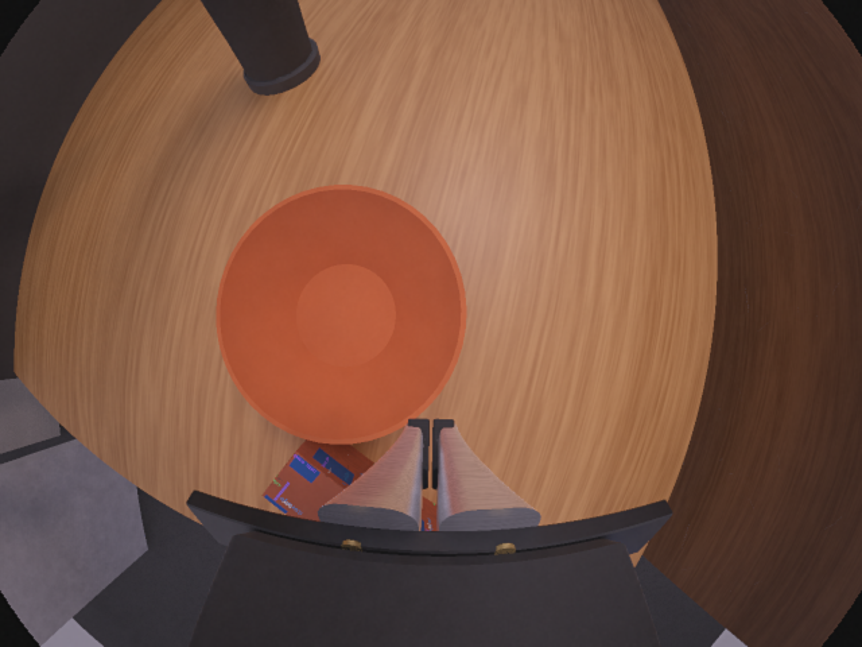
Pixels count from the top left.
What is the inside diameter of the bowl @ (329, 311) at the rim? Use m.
0.171
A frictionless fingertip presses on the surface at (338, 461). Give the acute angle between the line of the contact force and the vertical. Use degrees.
90
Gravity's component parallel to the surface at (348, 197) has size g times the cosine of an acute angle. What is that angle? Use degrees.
35
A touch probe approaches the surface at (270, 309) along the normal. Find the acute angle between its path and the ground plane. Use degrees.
44
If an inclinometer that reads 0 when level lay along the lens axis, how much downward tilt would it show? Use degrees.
85
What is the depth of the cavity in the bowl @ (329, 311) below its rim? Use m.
0.050
